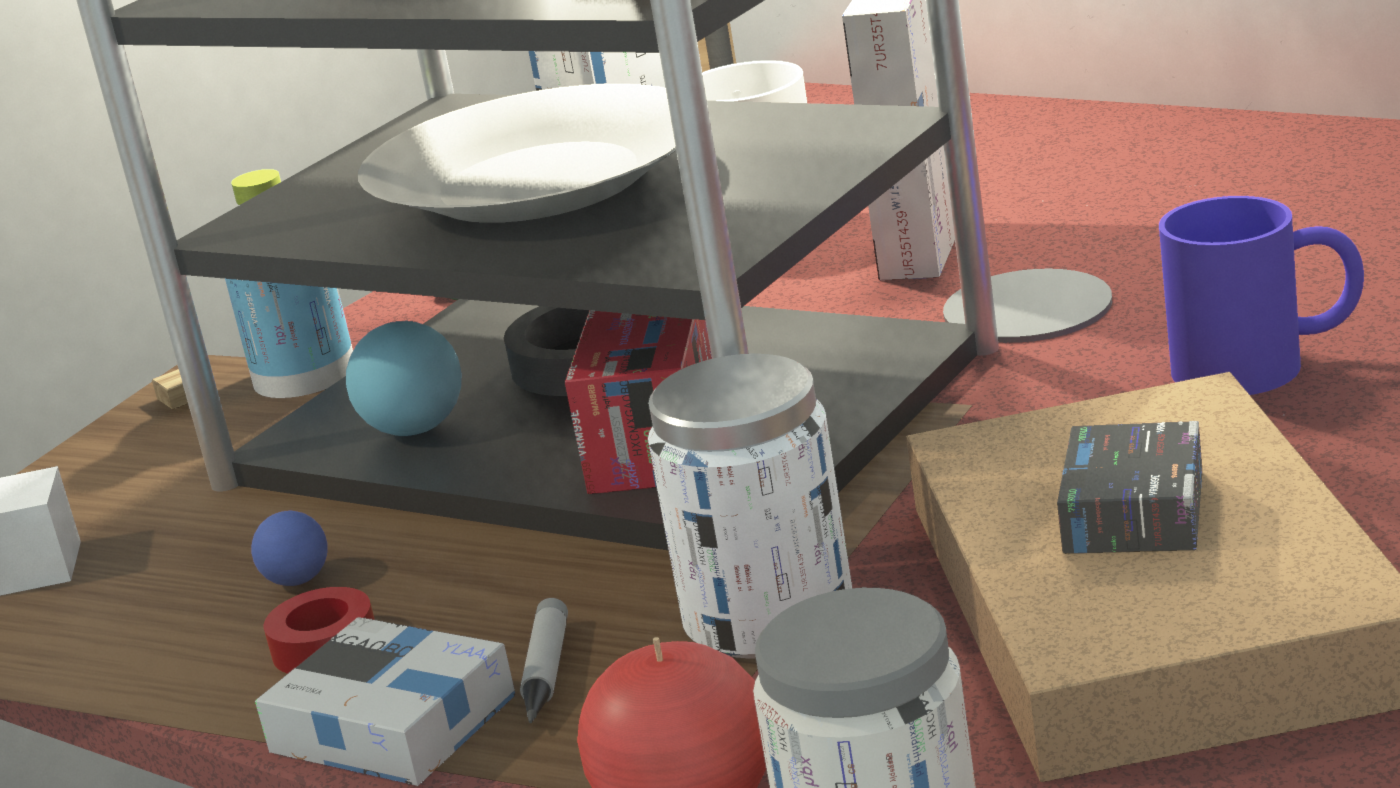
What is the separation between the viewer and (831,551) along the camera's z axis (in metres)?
1.077

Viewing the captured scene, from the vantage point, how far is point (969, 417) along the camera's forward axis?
1.284m

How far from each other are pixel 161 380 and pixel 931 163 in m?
0.513

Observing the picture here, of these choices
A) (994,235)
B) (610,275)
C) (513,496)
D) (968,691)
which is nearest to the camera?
(968,691)

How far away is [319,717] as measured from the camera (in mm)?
1047

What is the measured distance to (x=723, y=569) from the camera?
1062mm

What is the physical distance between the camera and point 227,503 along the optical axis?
1.337m

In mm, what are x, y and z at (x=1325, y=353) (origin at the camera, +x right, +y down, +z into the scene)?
(348, -23, 1286)

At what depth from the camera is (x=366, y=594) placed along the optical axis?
1.207 meters

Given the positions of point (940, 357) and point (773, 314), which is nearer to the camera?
point (940, 357)

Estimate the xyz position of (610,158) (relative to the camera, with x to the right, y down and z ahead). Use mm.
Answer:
(-51, -133, 1305)

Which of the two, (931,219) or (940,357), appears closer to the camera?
(940,357)

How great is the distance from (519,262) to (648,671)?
0.310 meters

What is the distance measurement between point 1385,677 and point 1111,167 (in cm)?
70.4

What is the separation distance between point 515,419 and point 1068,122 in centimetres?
57.0

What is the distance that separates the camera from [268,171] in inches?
57.03

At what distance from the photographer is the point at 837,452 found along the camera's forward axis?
4.052ft

